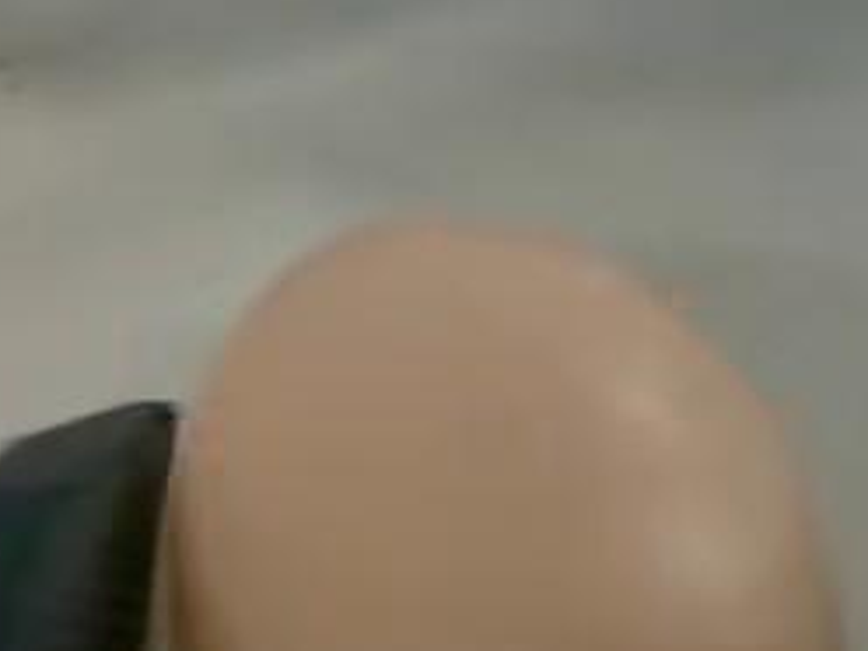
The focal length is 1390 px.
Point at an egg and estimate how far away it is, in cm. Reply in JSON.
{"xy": [505, 593], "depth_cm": 7.6}
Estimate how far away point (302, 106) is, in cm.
14.8
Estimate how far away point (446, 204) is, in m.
0.138
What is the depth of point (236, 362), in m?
0.094
